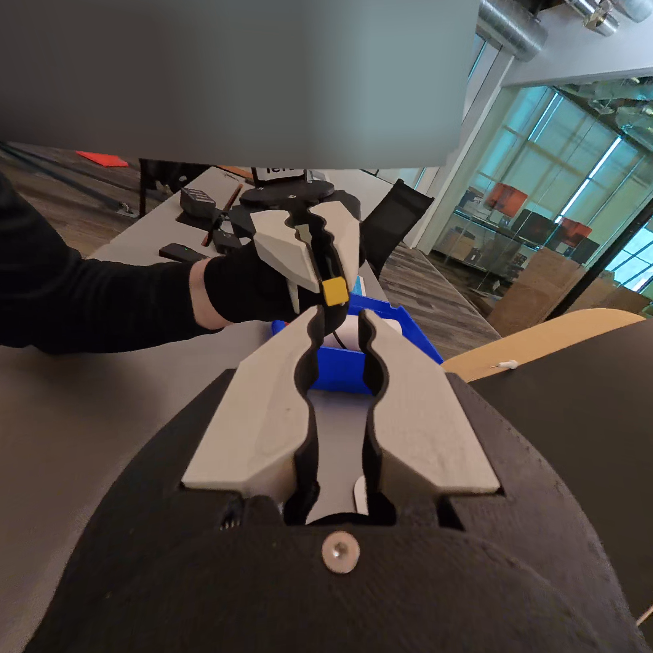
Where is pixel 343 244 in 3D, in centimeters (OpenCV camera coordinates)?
(1.0, -4.3, 16.5)

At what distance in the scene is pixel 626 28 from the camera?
2.78m

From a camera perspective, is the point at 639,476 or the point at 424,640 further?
the point at 639,476

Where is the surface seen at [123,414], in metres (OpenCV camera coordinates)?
(-0.239, 0.105, 0.371)

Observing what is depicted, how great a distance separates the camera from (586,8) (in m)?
2.79

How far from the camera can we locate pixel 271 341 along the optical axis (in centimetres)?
10.9

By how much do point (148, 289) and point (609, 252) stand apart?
73.85 inches

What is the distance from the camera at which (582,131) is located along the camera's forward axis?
4.46 metres

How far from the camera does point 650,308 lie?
3.73 meters

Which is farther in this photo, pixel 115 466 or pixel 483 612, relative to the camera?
pixel 115 466

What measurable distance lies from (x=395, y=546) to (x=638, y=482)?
28.6 cm

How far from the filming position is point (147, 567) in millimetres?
47

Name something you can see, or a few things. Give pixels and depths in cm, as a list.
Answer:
- black glove (251, 288): 28.0 cm

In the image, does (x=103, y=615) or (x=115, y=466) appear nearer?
(x=103, y=615)

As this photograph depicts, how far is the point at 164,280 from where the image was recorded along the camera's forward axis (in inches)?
13.34

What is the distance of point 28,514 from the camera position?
26.6 centimetres

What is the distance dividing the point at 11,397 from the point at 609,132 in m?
6.71

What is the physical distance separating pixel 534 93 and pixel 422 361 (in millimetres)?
6037
